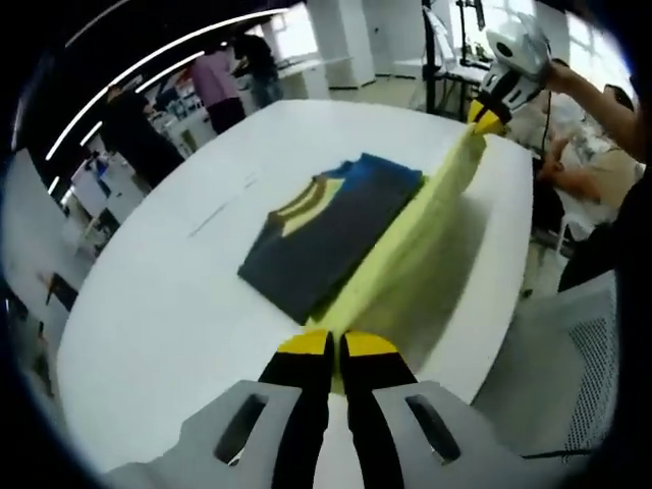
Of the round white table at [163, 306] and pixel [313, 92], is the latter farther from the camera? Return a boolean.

True

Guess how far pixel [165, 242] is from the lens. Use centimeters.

Roughly 43.5 centimeters from the viewpoint.

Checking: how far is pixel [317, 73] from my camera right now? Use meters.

Approximately 2.408 meters.

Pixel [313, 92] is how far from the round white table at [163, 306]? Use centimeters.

311.5 centimeters

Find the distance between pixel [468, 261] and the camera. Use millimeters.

259 millimeters.

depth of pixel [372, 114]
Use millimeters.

Maybe 613 millimeters.

